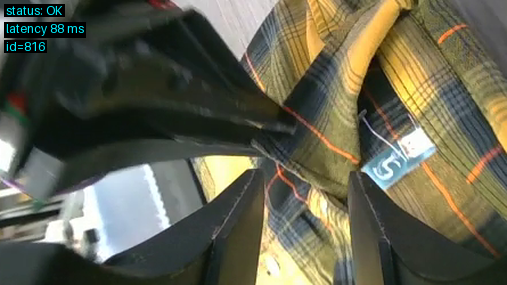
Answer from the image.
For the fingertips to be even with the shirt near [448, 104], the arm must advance 1.9 inches.
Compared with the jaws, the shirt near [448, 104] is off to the right.
